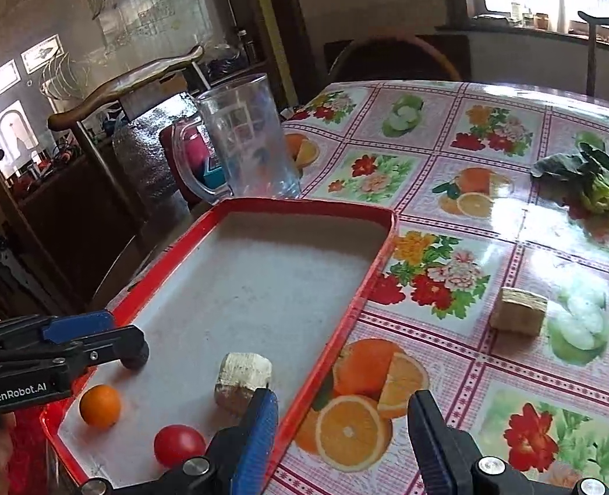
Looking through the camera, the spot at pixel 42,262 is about 1024 mm away.
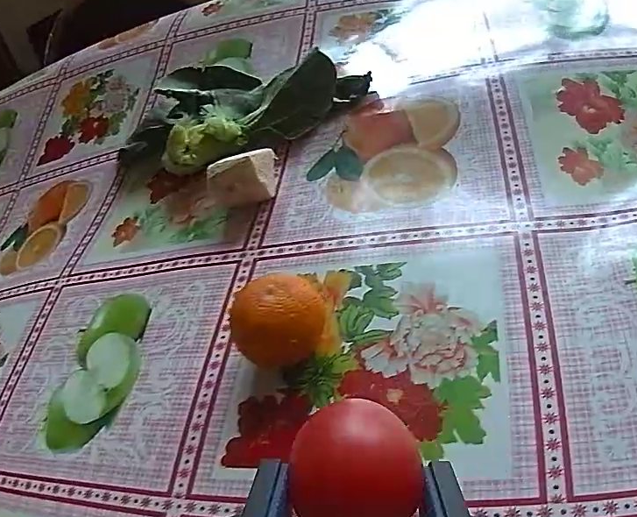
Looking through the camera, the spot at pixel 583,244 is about 197 mm away.
